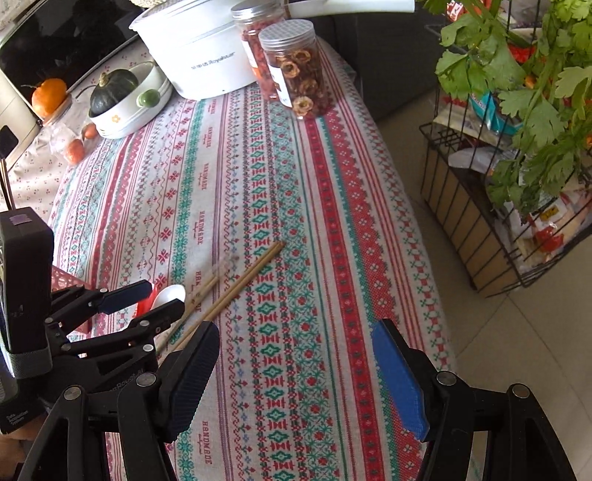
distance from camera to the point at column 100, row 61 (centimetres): 37.9
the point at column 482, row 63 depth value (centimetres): 9.0
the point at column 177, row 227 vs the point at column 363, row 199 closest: point at column 363, row 199
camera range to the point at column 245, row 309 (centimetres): 23.0
